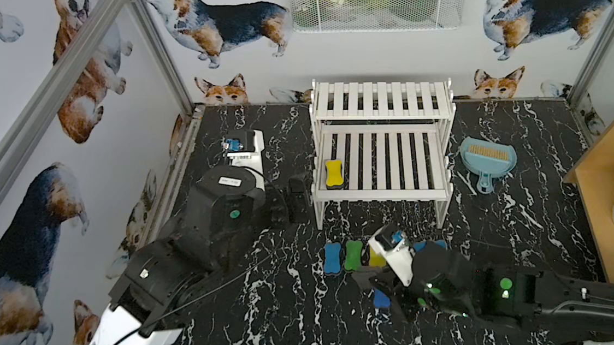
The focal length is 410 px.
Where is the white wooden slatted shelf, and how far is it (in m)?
(375, 141), 0.982 m
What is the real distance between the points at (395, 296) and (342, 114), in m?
0.371
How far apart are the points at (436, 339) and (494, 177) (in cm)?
42.6
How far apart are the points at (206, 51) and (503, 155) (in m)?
0.862
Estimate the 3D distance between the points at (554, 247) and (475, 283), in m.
0.492
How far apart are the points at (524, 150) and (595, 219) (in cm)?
27.0
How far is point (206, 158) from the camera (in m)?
1.115
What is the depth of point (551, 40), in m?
1.124
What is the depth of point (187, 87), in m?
1.224
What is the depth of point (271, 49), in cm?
112.7
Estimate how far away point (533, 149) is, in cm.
113.2
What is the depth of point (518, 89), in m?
1.264
